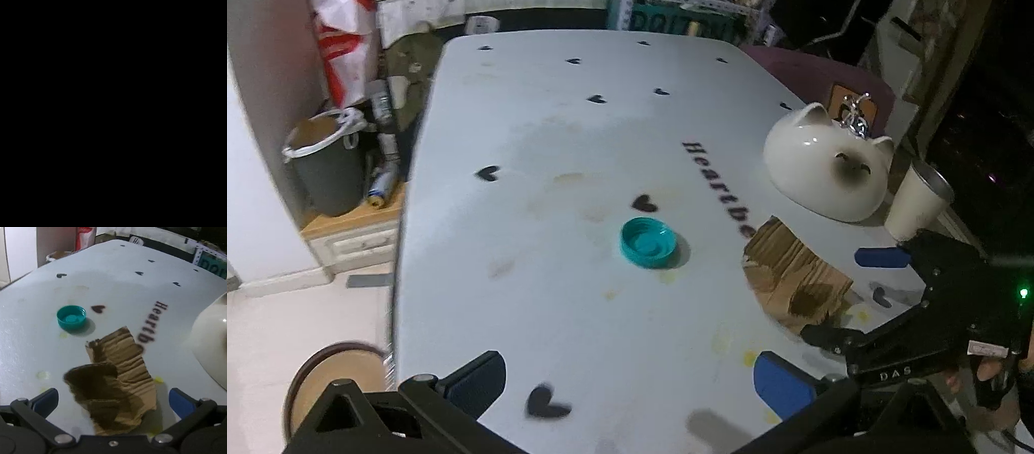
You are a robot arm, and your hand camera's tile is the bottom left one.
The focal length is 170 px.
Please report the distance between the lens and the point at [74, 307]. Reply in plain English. Roughly 28.3 centimetres from the viewpoint.
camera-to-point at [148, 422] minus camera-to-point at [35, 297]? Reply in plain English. Looks like -13.8 centimetres.
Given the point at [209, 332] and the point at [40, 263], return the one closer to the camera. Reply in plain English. It looks like the point at [209, 332] is nearer.
